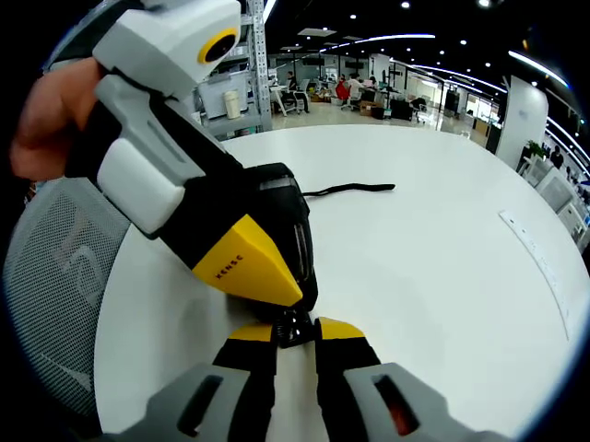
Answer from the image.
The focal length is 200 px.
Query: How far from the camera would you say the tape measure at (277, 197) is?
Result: 9.5 cm
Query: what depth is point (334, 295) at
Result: 13.9 cm
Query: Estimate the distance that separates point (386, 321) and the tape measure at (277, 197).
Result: 11.4 cm
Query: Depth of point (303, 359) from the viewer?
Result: 10.5 cm
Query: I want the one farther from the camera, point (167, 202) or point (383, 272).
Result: Point (383, 272)
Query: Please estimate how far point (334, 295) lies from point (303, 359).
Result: 5.4 cm
